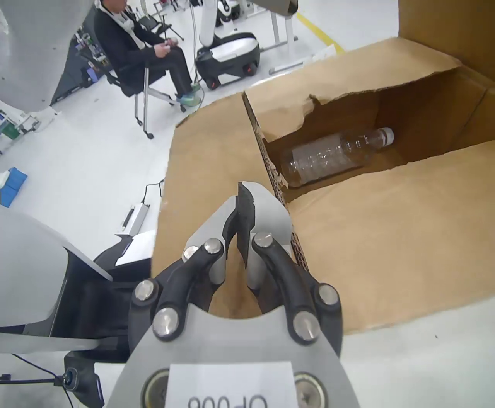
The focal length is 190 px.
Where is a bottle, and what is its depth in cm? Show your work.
Location: (339, 152)
Opposite edges: (282, 171), (393, 135)
Size in pixels = sqrt((393 - 282)**2 + (171 - 135)**2) = 117 px
Actual size ~ 18.7 cm
Distance = focal length * actual size / size in pixels = 190 * 18.7 / 117 = 30.4 cm
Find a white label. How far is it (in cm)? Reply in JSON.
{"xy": [260, 384], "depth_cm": 4.8}
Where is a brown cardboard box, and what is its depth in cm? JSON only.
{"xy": [403, 240], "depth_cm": 11.5}
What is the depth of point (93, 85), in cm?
381.5
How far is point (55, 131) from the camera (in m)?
3.108
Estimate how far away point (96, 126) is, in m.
2.597
